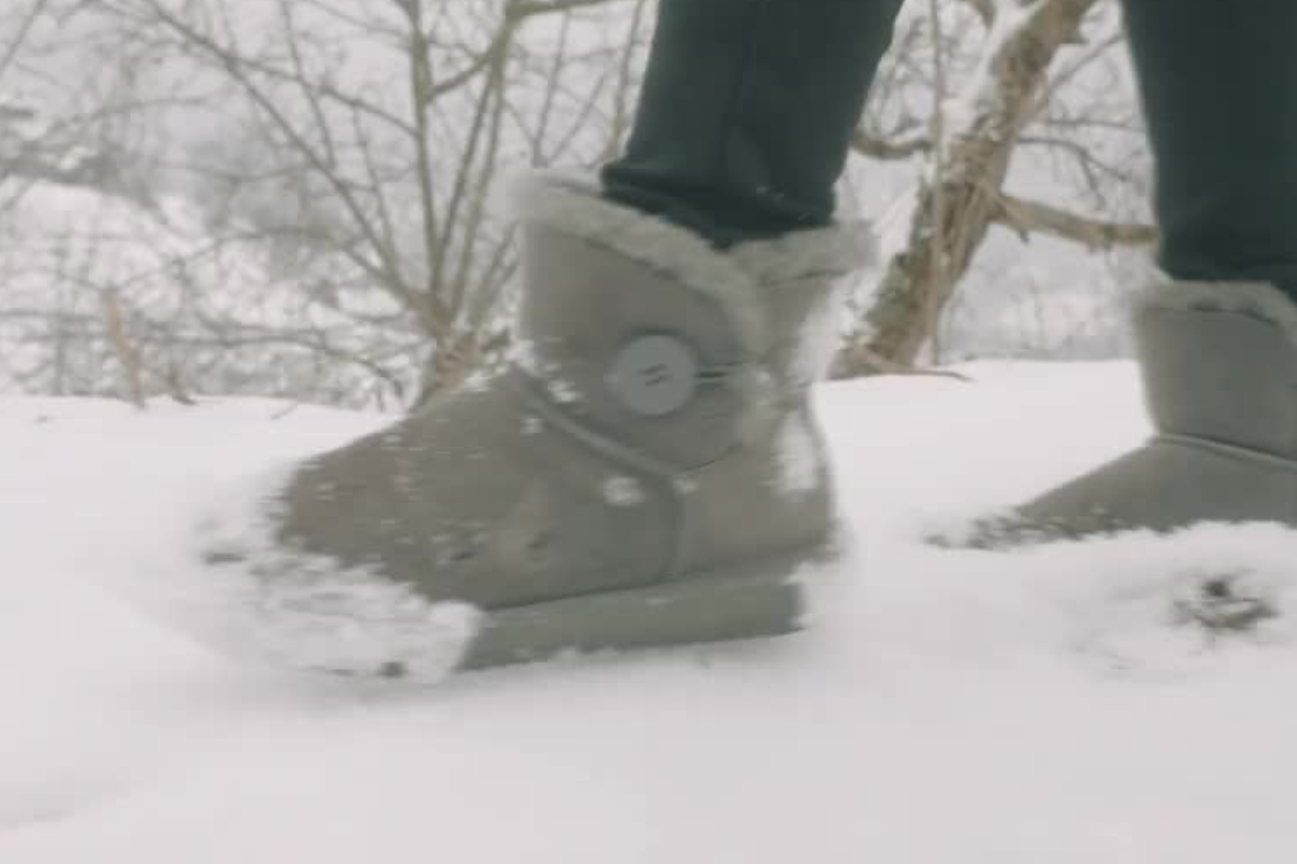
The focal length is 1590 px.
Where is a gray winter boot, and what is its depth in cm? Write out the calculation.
Location: (593, 454)
Opposite edges: (268, 607), (864, 254)
Size in pixels = √((864 − 268)² + (607 − 254)²) = 693 px
Actual size ≈ 28.0 cm
Distance from the camera = focal length × actual size / size in pixels = 1590 × 28.0 / 693 = 64.2 cm
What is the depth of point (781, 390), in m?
0.673
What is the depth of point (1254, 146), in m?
0.733
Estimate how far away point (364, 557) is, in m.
0.611
